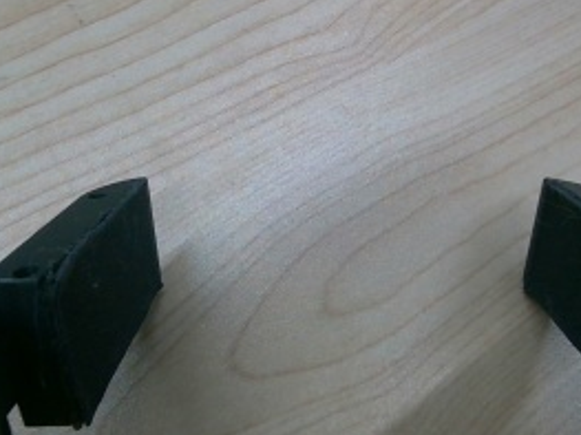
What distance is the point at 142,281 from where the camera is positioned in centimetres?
8.4

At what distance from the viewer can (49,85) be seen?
12.6cm

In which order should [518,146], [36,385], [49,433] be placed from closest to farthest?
1. [36,385]
2. [49,433]
3. [518,146]

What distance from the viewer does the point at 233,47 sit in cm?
12.9

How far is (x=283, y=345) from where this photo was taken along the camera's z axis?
0.096 metres

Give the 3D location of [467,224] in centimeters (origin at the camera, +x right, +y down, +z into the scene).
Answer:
(4.0, 0.1, 10.6)

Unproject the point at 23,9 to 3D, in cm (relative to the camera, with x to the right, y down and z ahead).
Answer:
(-7.4, -5.7, 13.7)

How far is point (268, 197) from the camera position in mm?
110

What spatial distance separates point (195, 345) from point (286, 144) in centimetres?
5.1

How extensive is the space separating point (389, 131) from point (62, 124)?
0.080 meters

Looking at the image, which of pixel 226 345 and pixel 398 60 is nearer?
pixel 226 345

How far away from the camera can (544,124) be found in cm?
11.7

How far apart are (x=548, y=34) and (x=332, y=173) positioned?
0.075m

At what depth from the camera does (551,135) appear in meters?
0.115

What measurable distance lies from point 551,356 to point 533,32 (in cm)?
8.9

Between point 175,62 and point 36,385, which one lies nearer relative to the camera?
point 36,385

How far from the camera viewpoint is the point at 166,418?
0.091 m

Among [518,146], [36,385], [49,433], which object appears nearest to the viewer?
[36,385]

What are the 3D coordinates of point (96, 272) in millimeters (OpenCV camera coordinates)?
(-27, 8, 68)

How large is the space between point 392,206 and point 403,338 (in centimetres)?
3.0

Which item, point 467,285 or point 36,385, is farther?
point 467,285

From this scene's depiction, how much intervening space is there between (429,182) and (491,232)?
1.8 cm

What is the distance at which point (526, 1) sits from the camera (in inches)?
5.29
